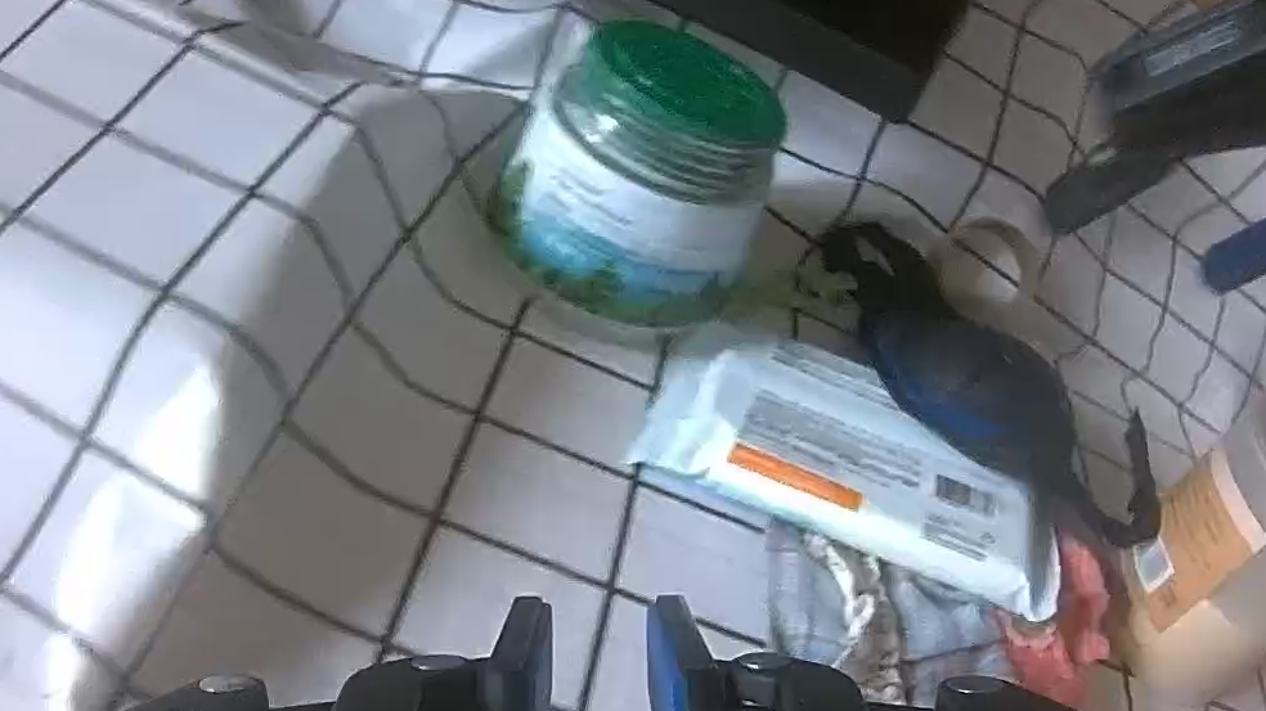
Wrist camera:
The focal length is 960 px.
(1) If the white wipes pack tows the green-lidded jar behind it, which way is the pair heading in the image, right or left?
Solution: right
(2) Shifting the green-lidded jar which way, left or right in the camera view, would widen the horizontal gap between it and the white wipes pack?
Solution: left
